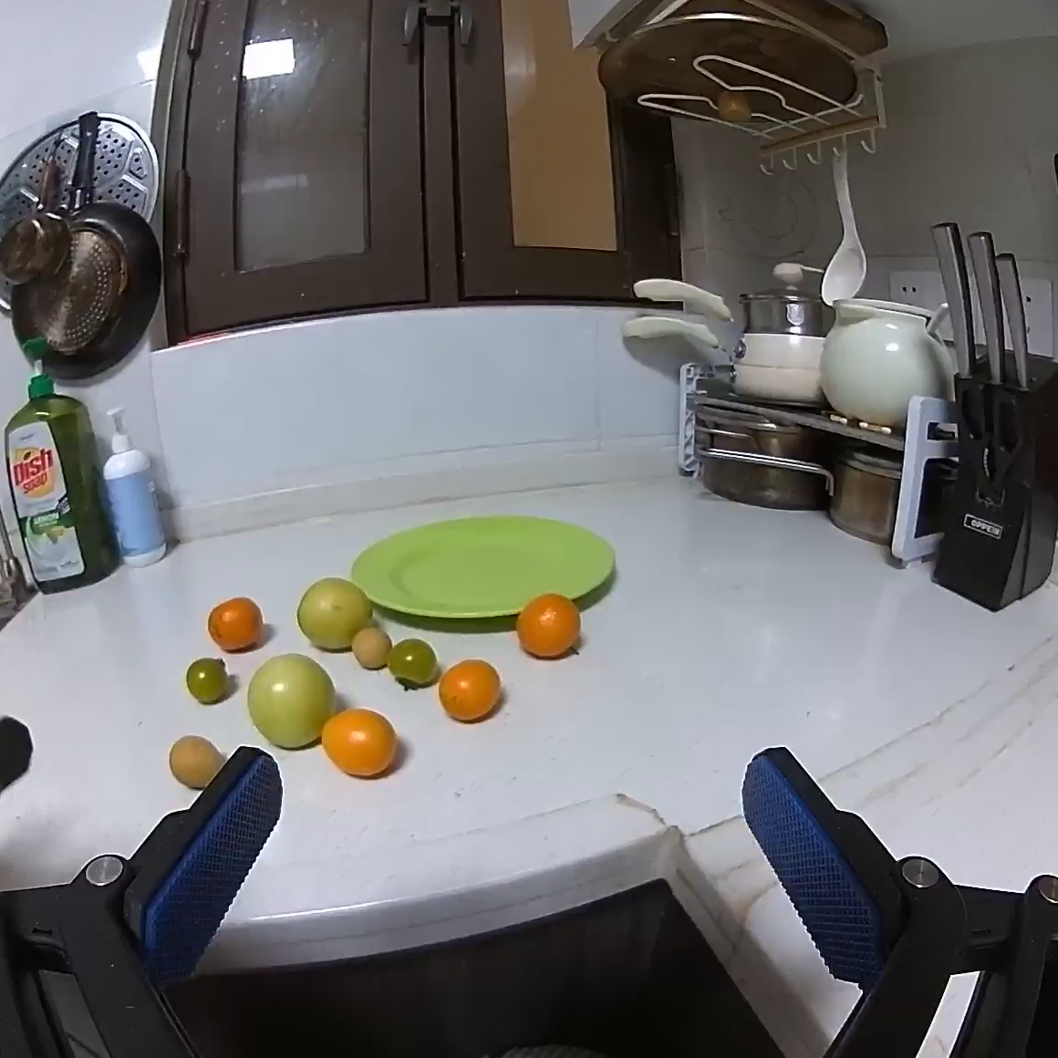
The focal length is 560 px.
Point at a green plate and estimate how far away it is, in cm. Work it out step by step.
Position in the image: (482, 566)
Edges: (352, 573), (614, 560)
Size in the image = √((614 - 352)² + (573 - 560)²) = 262 px
Actual size ≈ 21.6 cm
Distance = focal length × actual size / size in the image = 560 × 21.6 / 262 = 46.2 cm
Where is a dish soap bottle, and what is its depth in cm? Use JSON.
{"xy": [50, 434], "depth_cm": 43.8}
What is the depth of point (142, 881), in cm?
6.0
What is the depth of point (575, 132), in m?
0.652
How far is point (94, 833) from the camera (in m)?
0.204
